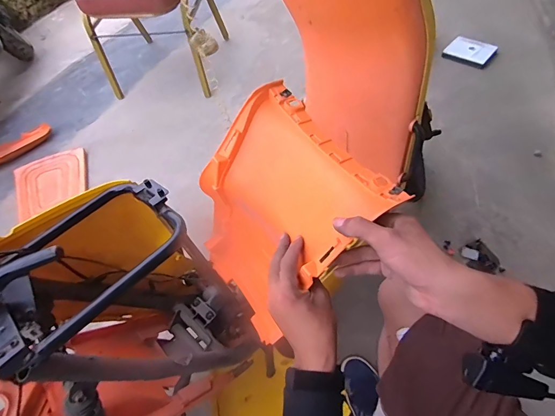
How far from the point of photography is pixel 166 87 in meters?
1.69

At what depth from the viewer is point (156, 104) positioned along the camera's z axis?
1638 millimetres

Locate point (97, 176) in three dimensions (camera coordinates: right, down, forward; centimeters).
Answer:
(-70.3, -12.3, 141.3)

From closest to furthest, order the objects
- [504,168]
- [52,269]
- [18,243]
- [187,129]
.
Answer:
1. [18,243]
2. [52,269]
3. [504,168]
4. [187,129]

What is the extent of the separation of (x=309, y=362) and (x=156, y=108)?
59.22 inches

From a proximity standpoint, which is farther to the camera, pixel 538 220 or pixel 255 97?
pixel 538 220

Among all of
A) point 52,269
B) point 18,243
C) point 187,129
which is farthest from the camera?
point 187,129

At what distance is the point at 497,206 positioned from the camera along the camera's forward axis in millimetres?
1182

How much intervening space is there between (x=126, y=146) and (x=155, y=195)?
110.1 cm

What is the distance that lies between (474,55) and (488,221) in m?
0.86

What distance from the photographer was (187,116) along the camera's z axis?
1.55 m

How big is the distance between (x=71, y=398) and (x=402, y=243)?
0.45 meters

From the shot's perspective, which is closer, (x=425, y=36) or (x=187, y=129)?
(x=425, y=36)

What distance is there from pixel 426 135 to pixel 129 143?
1.16 m

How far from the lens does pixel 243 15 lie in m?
2.03

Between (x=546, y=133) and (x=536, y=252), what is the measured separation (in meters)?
0.56

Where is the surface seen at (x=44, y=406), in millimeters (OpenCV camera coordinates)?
(-344, 293, 534)

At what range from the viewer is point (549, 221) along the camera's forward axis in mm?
1113

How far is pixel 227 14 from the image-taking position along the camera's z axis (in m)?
2.21

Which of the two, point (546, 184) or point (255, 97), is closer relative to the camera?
point (255, 97)

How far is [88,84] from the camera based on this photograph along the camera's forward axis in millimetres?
1773

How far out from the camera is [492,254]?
1.09 m

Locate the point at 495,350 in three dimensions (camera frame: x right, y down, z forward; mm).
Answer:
(210, 137, 347)
